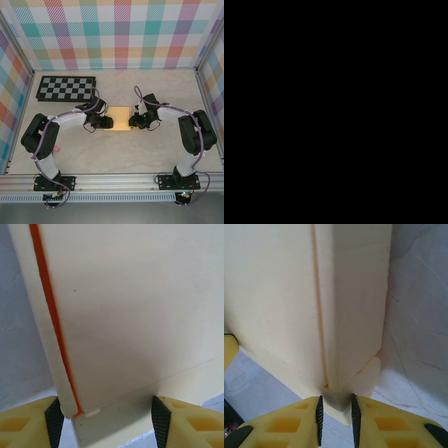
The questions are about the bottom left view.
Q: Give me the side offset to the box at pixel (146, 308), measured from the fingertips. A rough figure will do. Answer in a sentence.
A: Relative to the jaws, the side-to-side position of the box at pixel (146, 308) is 20 millimeters right.
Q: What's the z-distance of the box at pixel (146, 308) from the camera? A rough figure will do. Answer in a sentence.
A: The camera is separated from the box at pixel (146, 308) by 95 millimeters.
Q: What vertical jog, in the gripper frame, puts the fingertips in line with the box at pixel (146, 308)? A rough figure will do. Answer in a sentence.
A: According to the wrist camera, the box at pixel (146, 308) sits relative to the claw's center line at 44 millimeters up.
